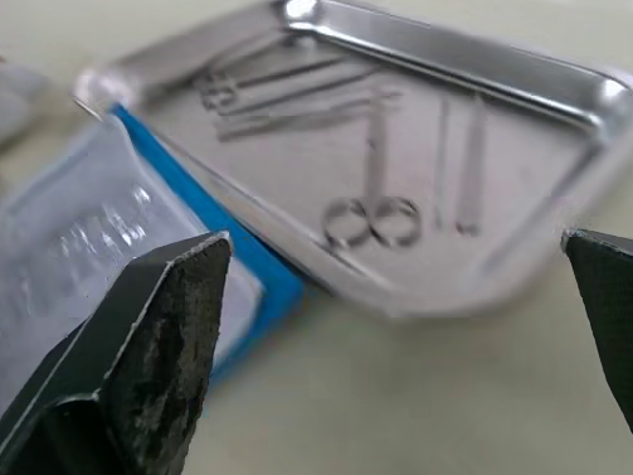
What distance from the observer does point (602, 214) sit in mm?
202

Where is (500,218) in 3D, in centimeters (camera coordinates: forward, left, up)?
(21.7, -8.2, 0.8)

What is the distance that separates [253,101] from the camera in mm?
323

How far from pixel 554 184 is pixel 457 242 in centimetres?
6.3

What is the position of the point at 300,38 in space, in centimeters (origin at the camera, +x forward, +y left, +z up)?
(38.4, 1.3, 15.6)

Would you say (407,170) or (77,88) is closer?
(407,170)

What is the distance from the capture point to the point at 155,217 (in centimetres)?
21.7

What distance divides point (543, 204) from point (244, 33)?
25.4 cm

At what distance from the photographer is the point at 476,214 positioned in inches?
8.68

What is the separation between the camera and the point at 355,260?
0.21 m

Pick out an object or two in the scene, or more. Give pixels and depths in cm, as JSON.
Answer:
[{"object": "instruments", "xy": [371, 173], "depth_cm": 25.1}, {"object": "tray", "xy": [584, 101], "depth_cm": 25.8}]

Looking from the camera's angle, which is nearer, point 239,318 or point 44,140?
point 239,318

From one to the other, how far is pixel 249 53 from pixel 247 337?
0.27 m

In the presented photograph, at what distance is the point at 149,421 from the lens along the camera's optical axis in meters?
0.07

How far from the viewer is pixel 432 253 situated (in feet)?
0.68

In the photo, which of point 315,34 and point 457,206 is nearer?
point 457,206

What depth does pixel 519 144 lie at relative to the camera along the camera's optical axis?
255mm
